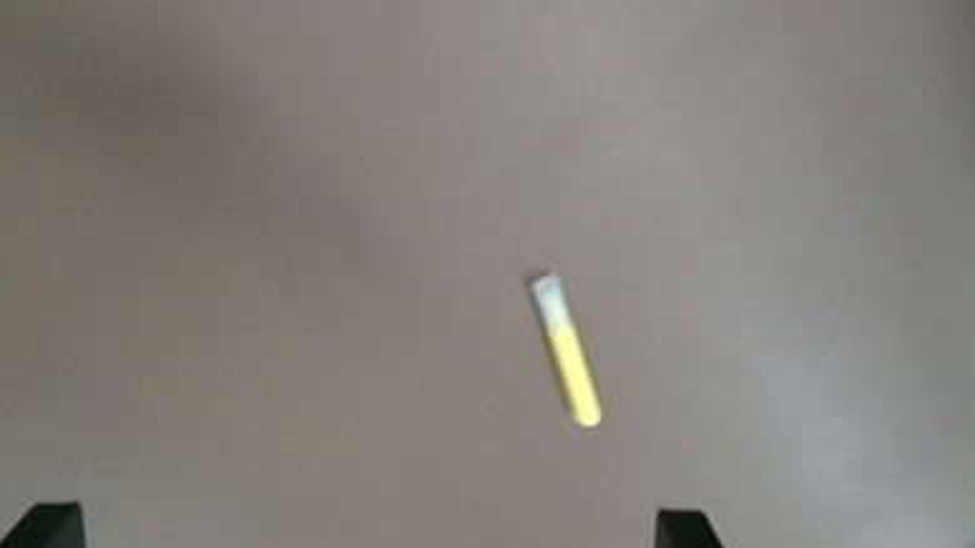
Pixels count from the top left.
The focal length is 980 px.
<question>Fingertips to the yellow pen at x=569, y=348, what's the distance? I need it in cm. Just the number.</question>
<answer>44.3</answer>
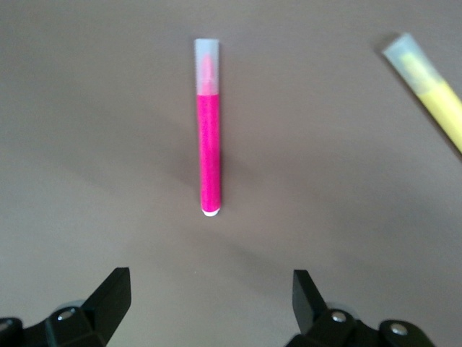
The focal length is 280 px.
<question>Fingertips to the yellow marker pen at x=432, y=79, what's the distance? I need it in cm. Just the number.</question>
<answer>17.7</answer>
